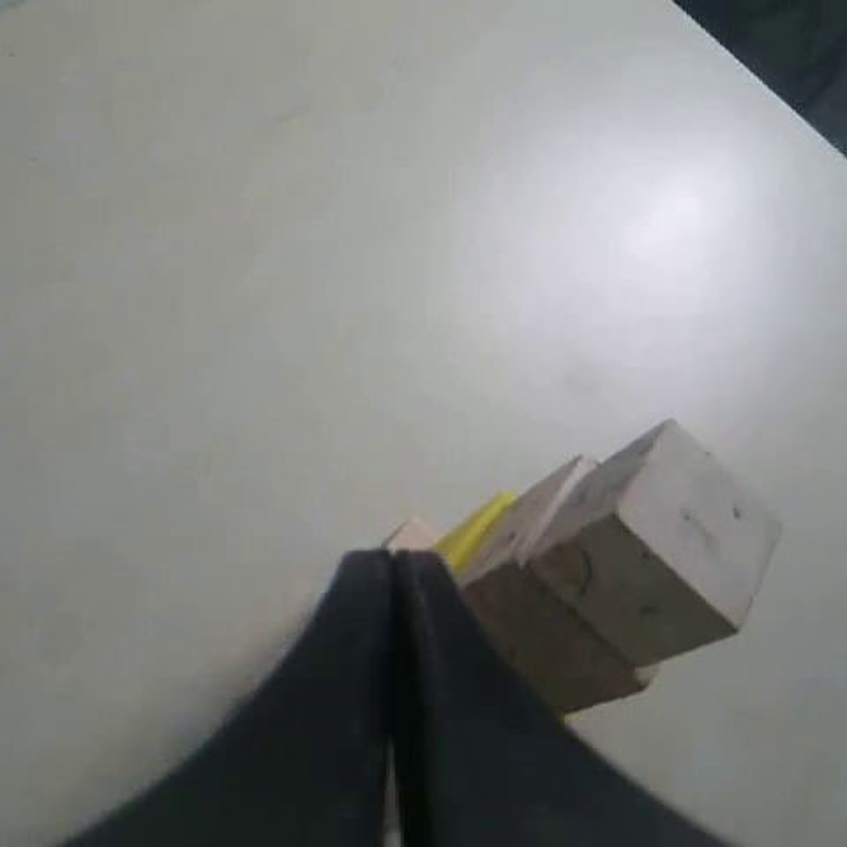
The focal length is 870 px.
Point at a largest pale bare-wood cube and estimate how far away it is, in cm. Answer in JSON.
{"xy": [660, 546], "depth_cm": 20.4}
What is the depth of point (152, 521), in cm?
38.8
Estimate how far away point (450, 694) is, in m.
0.081
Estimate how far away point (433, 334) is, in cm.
50.5
